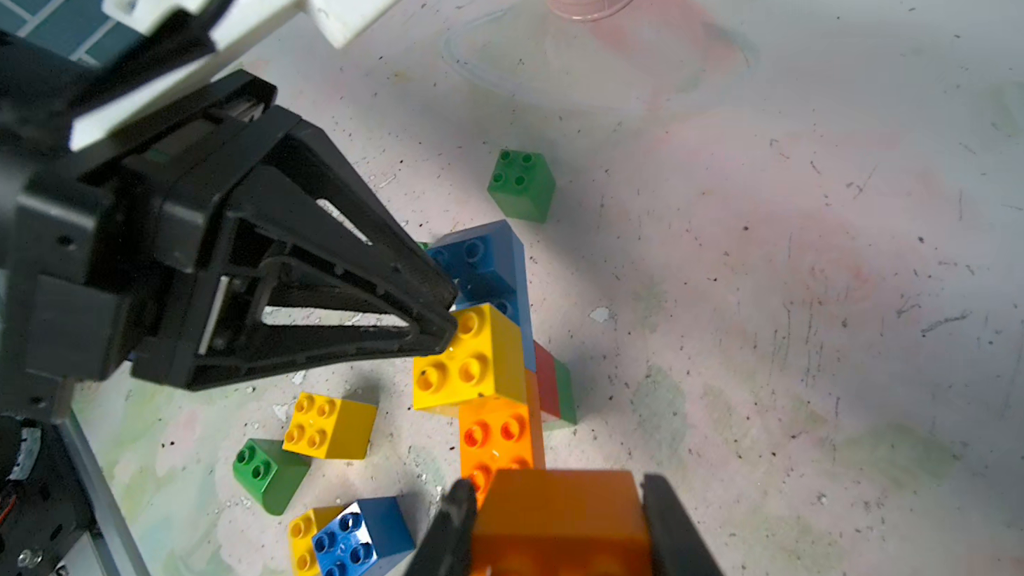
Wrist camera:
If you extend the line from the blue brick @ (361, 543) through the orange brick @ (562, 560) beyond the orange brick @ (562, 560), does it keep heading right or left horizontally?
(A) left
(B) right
(B)

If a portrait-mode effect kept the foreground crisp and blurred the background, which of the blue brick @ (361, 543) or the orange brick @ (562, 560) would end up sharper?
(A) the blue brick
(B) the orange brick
(B)

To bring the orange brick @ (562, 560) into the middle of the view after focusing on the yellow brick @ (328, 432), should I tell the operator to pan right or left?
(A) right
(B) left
(A)

